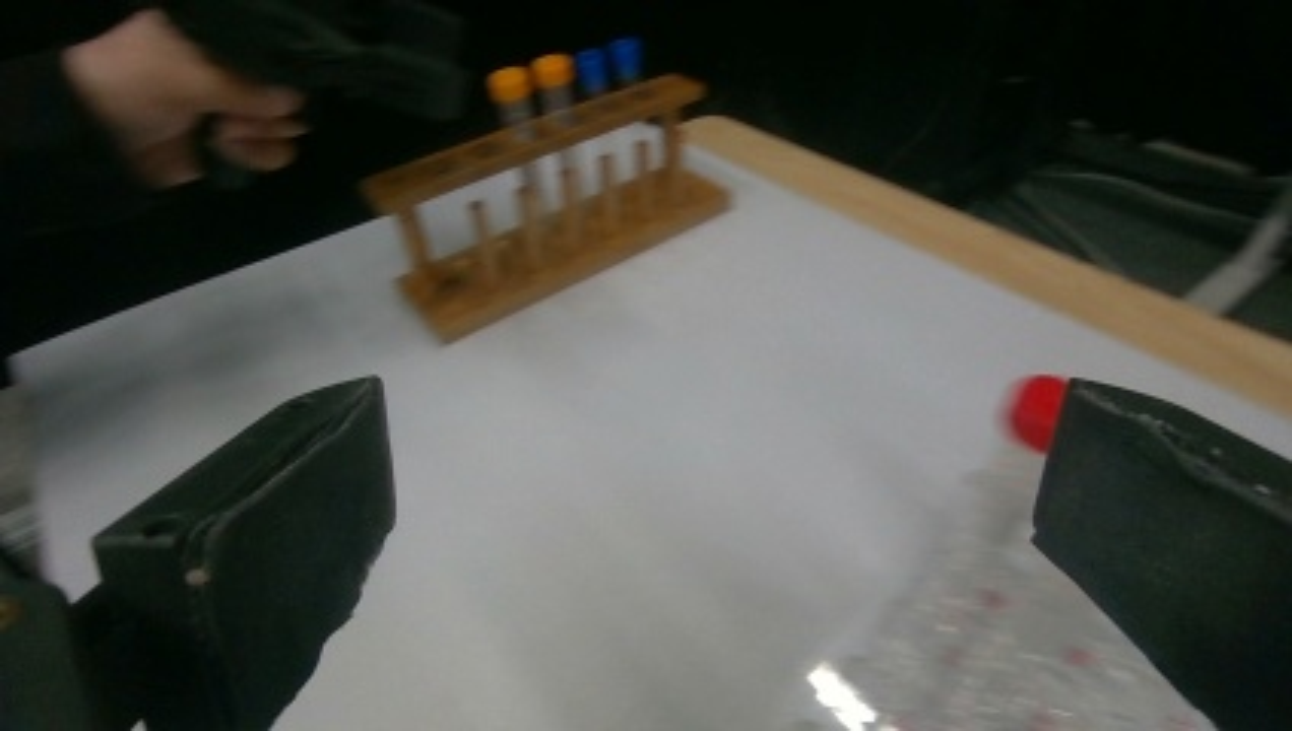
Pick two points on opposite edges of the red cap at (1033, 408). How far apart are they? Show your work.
Real size ≈ 1.9 cm
Edges: (1022, 443), (1044, 377)
Apparent size = √((1044 - 1022)² + (443 - 377)²) = 70 px
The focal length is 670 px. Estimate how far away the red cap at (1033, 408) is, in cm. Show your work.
Depth = focal length × real size / apparent size = 670 × 1.9 / 70 = 18.2 cm
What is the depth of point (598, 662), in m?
0.256
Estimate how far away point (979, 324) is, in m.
0.391
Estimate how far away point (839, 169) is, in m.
0.583
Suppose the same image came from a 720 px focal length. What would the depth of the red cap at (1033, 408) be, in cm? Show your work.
Depth = focal length × real size / apparent size = 720 × 1.9 / 70 = 19.5 cm
